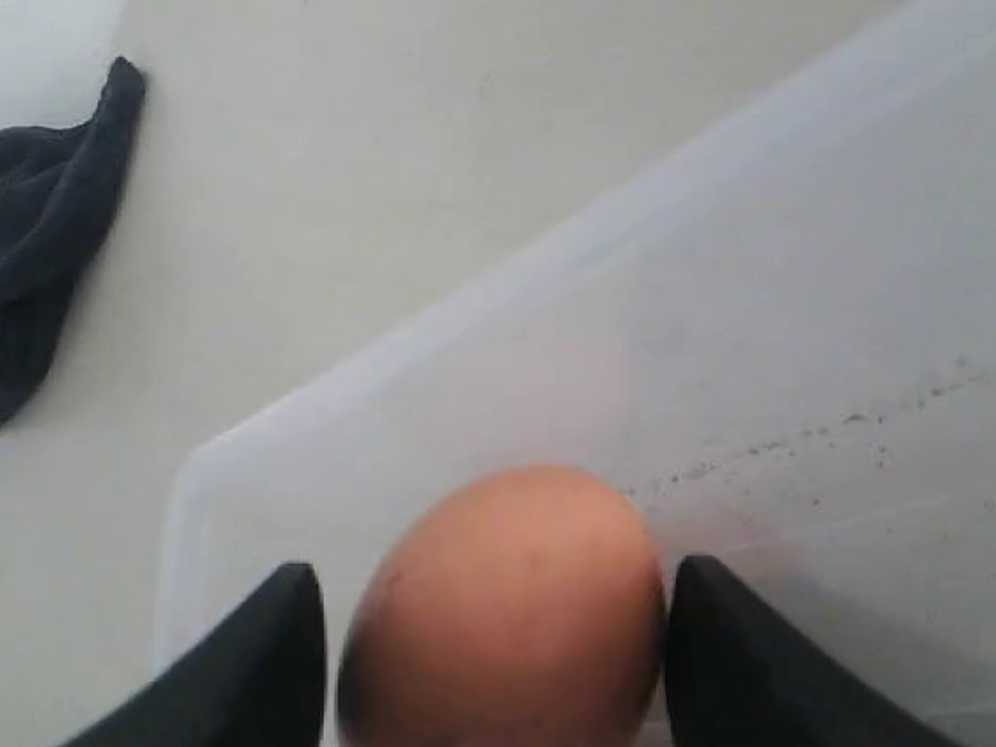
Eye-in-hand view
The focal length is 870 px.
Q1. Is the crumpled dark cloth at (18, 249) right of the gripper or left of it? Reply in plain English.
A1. Horizontally, the crumpled dark cloth at (18, 249) is offset from the gripper to the left.

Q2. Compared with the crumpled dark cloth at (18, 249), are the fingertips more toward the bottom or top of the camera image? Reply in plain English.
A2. The fingertips are closer to the bottom edge than the crumpled dark cloth at (18, 249).

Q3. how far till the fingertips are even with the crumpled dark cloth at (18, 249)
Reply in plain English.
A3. The gripper's remaining advance to be level with the crumpled dark cloth at (18, 249) is 30.6 cm.

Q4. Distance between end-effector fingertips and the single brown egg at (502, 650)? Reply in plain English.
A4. From the end effector fingertips to the single brown egg at (502, 650) it is 2.1 cm.

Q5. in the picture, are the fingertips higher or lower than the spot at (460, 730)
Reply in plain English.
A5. The fingertips are higher in the picture.

